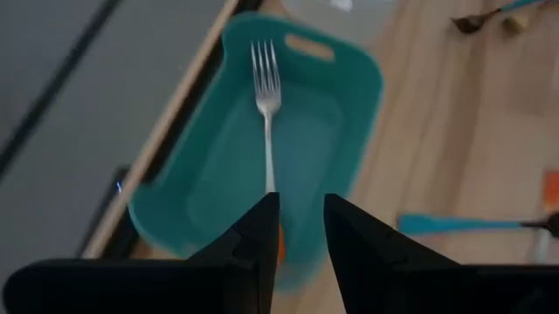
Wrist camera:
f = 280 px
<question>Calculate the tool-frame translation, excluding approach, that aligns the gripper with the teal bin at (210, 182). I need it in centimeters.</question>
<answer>Shift 8.0cm to the left and 6.0cm down.</answer>
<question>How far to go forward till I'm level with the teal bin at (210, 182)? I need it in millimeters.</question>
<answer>155mm more.</answer>
